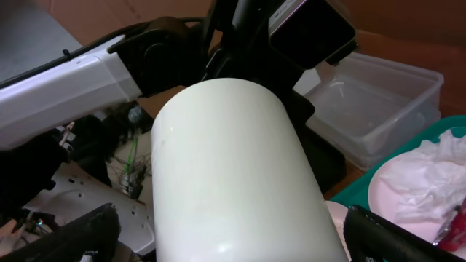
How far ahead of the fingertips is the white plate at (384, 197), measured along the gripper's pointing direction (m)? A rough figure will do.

0.25

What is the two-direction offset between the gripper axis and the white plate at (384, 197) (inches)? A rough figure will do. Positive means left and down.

[-10, 8]

